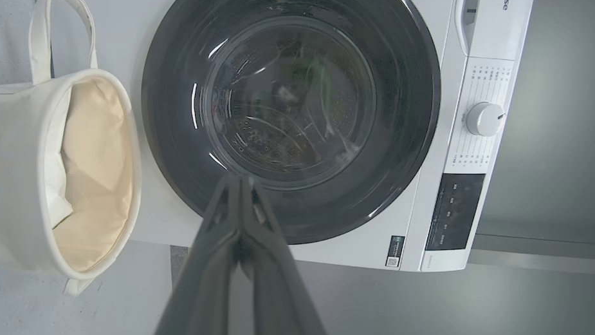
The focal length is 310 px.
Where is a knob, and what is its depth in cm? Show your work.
Location: (485, 115)
Endpoints: (467, 114), (503, 124)
Size in pixels = sqrt((503 - 467)^2 + (124 - 114)^2) = 37 px
Physical size ≈ 6.1 cm
Distance = focal length * physical size / size in pixels = 310 * 6.1 / 37 = 51.1 cm
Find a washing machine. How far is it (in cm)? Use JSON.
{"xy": [309, 46], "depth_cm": 53.9}
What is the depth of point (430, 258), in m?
0.607
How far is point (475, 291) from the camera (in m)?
1.524
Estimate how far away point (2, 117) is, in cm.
36.5
